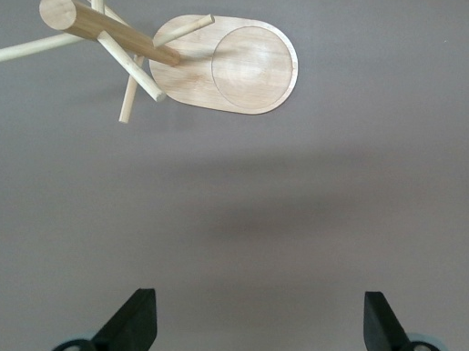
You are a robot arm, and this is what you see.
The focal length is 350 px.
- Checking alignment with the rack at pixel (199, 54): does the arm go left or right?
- My answer: left.
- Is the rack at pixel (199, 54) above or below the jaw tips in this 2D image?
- The rack at pixel (199, 54) appears above the jaw tips in the 2D image.
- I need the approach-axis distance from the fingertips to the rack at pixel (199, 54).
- The rack at pixel (199, 54) is 0.357 m ahead.
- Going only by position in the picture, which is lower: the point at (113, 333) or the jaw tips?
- The point at (113, 333) is lower in the picture.
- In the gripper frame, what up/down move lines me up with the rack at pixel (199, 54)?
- Shift 0.188 m up.
